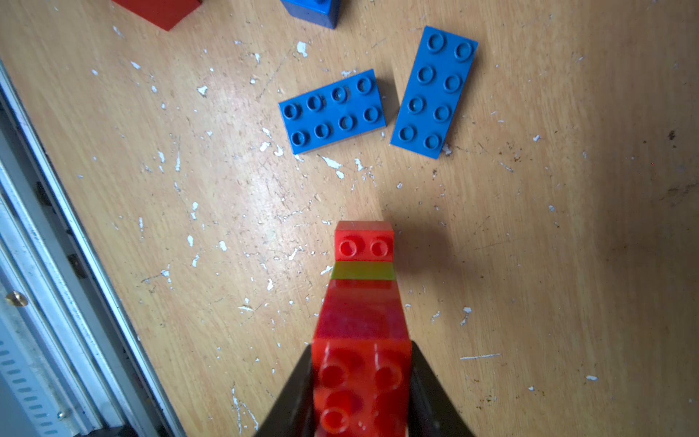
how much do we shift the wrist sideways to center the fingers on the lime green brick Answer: right by 0.3 cm
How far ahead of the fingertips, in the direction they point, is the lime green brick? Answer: ~3.1 cm
